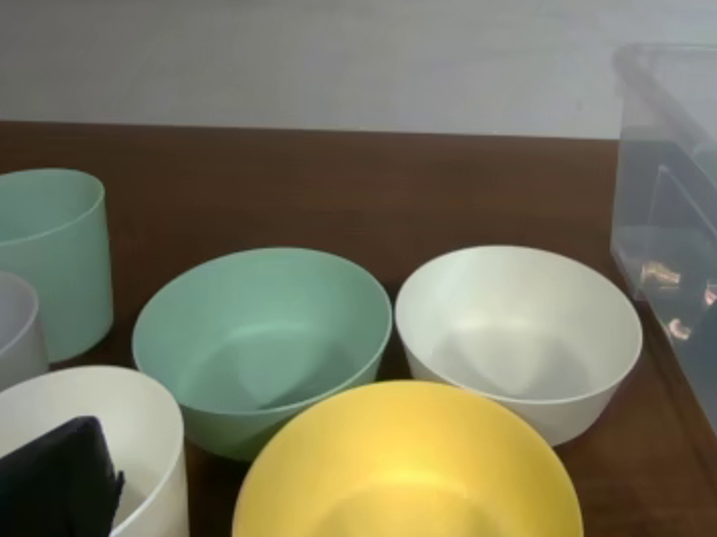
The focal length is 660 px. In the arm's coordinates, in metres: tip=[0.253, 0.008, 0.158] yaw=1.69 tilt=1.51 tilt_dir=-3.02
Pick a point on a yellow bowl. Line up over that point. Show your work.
Yellow bowl: pixel (406, 487)
Where the gripper would land: below the picture
Offset right in the picture ≈ -0.005 m
Offset up in the picture ≈ 0.121 m
Picture right, in the arm's axes = (cos(yaw), sin(yaw)) = (cos(1.69), sin(1.69)) = (-0.119, 0.993)
Picture up, in the arm's axes = (-sin(yaw), cos(yaw)) = (-0.993, -0.119)
Move = offset right · picture right + offset up · picture up = -0.005 · (-0.119, 0.993) + 0.121 · (-0.993, -0.119) = (-0.120, -0.019) m
Target = tip + move = (0.253, 0.008) + (-0.120, -0.019) = (0.133, -0.011) m
Length of the move = √((-0.120)² + (-0.019)²) = 0.121 m
Lined up to begin with (within 0.02 m)? 0.121 ≥ 0.02, so no
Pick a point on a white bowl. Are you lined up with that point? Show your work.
White bowl: pixel (520, 328)
Where the gripper would land: below the picture
Offset right in the picture ≈ 0.056 m
Offset up in the picture ≈ 0.231 m
Picture right, in the arm's axes = (cos(yaw), sin(yaw)) = (cos(1.69), sin(1.69)) = (-0.119, 0.993)
Picture up, in the arm's axes = (-sin(yaw), cos(yaw)) = (-0.993, -0.119)
Move = offset right · picture right + offset up · picture up = 0.056 · (-0.119, 0.993) + 0.231 · (-0.993, -0.119) = (-0.236, 0.028) m
Target = tip + move = (0.253, 0.008) + (-0.236, 0.028) = (0.017, 0.036) m
Length of the move = √((-0.236)² + 0.028²) = 0.238 m
Lined up (within 0.02 m)? 0.238 ≥ 0.02, so no
